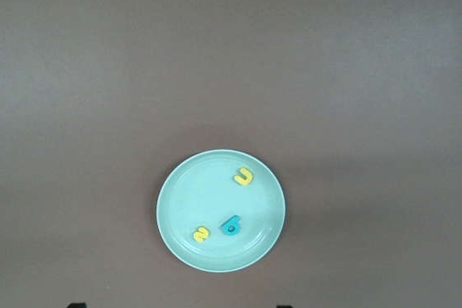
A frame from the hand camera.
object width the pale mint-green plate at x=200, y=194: 19.7 centimetres
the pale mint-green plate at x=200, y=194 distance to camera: 50.5 centimetres
